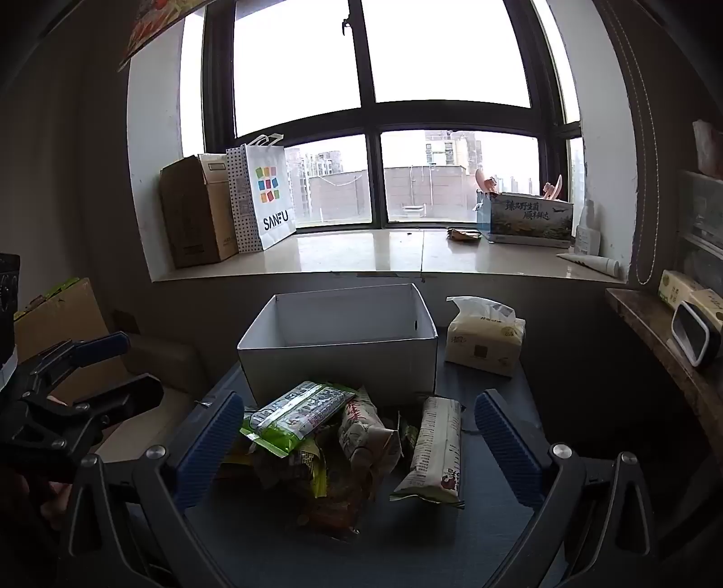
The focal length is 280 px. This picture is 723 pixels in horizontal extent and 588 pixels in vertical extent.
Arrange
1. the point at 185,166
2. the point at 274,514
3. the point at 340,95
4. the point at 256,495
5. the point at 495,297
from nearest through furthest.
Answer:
1. the point at 274,514
2. the point at 256,495
3. the point at 495,297
4. the point at 185,166
5. the point at 340,95

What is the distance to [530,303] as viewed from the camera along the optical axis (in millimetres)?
539

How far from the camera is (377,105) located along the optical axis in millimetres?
876

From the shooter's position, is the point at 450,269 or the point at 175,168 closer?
the point at 450,269

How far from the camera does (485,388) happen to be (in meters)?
0.423

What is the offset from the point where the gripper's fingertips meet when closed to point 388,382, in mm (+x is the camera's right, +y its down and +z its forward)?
(46, 66, 269)

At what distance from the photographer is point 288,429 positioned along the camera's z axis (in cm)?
25.7

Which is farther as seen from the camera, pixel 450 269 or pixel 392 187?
pixel 392 187

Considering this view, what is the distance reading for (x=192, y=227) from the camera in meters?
0.833

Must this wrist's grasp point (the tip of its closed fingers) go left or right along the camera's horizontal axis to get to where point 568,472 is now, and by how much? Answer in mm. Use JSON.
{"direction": "right", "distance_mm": 57}

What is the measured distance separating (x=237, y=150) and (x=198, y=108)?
55.6cm

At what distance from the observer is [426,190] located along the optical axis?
3.374ft

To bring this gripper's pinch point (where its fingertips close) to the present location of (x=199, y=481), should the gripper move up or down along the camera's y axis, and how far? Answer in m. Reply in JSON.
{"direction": "down", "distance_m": 0.018}

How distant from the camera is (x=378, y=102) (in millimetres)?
868

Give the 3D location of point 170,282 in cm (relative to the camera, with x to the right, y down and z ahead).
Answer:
(-62.9, -10.1, 78.5)

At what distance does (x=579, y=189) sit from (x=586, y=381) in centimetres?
64.8

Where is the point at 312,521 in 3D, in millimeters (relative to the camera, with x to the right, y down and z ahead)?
(-48, 231, 242)

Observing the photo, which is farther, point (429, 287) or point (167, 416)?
point (167, 416)

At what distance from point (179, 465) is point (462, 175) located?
46.50 inches

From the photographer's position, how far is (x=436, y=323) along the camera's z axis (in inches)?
24.67

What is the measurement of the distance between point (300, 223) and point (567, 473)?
1.292 metres

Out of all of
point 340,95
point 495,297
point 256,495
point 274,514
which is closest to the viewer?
point 274,514

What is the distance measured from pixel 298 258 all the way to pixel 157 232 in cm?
59.0

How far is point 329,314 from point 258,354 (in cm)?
22.0

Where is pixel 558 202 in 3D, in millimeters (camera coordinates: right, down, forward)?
(644, -352, 661)

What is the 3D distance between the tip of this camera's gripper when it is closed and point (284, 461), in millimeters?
186

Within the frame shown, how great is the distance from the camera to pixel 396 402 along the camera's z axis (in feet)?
1.363
